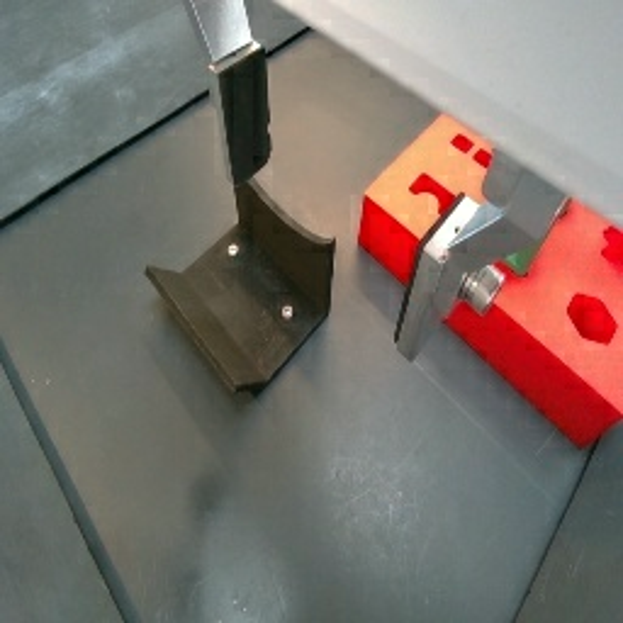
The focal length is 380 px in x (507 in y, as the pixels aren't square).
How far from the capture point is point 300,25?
55.2 centimetres

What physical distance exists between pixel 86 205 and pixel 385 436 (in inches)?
13.89

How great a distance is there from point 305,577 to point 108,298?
252 millimetres

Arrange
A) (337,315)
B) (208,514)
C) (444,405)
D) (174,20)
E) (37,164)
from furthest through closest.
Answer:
1. (174,20)
2. (37,164)
3. (337,315)
4. (444,405)
5. (208,514)

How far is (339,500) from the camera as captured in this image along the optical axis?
10.83 inches

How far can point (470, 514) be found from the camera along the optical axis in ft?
0.889

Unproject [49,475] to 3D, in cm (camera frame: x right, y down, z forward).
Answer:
(-18.2, 8.8, 26.8)

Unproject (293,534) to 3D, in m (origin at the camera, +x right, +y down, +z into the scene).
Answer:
(-0.008, 0.117, 0.265)

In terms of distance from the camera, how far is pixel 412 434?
0.974 feet

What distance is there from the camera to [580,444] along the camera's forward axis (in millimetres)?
290

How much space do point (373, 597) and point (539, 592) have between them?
0.105 metres

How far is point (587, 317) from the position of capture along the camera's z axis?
11.91 inches

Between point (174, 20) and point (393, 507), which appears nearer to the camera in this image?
point (393, 507)

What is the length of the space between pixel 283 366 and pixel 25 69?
1.189 ft

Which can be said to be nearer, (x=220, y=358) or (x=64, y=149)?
(x=220, y=358)

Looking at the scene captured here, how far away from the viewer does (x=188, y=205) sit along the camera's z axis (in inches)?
15.88

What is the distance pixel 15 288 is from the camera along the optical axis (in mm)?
355

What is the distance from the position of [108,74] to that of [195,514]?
38.1cm

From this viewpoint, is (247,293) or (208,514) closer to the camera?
(208,514)

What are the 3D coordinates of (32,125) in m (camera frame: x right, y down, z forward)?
(-0.287, -0.148, 0.398)

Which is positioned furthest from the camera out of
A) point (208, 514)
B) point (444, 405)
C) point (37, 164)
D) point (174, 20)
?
point (174, 20)

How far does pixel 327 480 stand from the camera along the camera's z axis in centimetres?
28.1

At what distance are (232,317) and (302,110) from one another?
247mm
